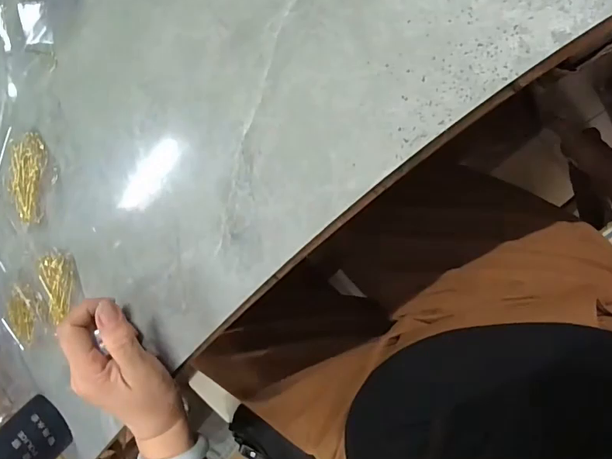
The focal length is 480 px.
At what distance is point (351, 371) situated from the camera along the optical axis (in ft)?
1.481

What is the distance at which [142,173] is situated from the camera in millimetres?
288

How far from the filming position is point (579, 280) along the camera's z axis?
332 millimetres

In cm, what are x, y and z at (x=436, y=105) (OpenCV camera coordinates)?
(5.5, -5.6, 20.1)

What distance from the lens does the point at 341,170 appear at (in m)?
0.231

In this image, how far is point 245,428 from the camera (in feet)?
2.211

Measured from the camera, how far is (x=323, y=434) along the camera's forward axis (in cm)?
47.4

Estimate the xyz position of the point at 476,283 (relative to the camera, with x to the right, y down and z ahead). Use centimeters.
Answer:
(13.4, 4.1, 35.8)

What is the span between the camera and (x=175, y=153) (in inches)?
10.75

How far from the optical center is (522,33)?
175mm

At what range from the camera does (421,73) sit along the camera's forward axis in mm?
200
